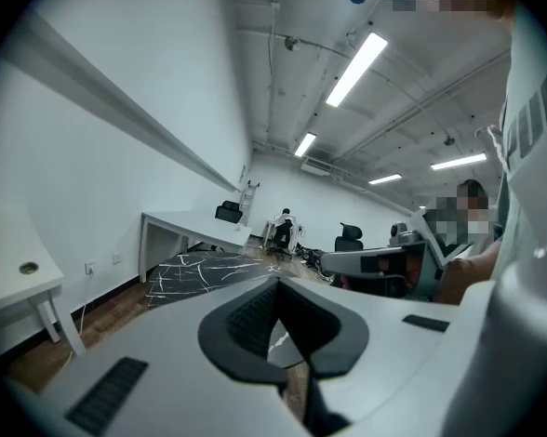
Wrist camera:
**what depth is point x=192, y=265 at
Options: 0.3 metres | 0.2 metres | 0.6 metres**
0.6 metres

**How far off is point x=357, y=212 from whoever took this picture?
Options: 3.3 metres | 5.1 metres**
5.1 metres

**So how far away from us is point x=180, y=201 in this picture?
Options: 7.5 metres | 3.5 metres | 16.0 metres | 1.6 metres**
1.6 metres

